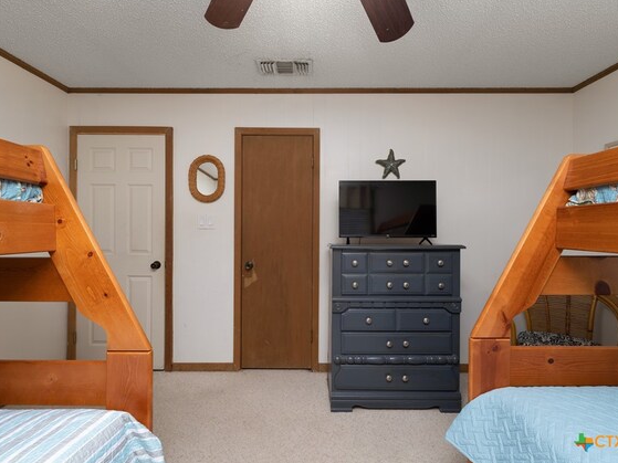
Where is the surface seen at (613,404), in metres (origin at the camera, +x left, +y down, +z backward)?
(-1.05, 0.60, -1.24)

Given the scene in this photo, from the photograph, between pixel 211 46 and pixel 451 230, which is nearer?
pixel 211 46

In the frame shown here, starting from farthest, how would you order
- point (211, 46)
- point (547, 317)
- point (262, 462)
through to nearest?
point (547, 317) → point (211, 46) → point (262, 462)

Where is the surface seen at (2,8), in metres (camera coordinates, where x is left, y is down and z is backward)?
(1.71, -1.25, -2.06)

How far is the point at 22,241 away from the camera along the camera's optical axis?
3.66 feet

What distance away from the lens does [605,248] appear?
3.74 feet

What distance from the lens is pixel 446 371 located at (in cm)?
259

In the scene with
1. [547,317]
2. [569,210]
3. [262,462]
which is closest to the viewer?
[569,210]

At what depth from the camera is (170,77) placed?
301cm

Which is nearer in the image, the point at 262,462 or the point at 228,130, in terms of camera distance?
the point at 262,462

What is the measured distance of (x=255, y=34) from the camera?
2.32 metres

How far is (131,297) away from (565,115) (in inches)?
164

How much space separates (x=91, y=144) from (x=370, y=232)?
2.57 metres

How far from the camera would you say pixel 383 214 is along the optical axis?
2.91m

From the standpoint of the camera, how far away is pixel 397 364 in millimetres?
2588

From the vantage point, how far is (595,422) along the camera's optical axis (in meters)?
1.12

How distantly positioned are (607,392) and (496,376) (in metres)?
0.37

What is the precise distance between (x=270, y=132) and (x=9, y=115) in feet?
6.22

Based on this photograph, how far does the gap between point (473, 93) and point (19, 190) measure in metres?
3.31

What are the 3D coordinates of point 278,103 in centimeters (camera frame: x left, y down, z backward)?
(27, -114, -322)

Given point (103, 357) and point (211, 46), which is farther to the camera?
point (103, 357)

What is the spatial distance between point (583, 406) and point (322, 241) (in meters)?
2.22

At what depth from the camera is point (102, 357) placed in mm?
3315
